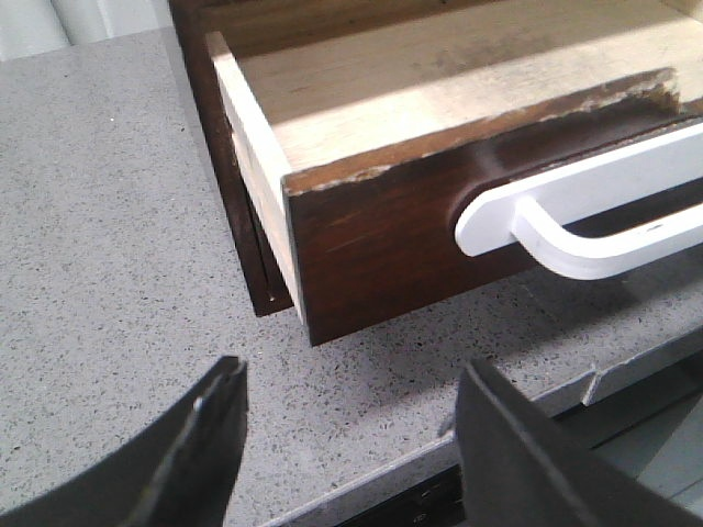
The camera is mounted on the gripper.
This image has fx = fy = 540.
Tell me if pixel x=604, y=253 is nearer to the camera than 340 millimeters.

yes

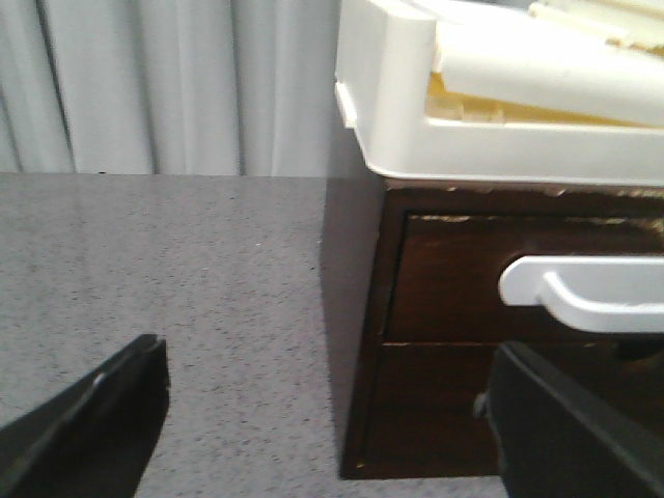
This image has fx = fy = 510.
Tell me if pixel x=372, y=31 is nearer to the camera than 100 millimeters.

no

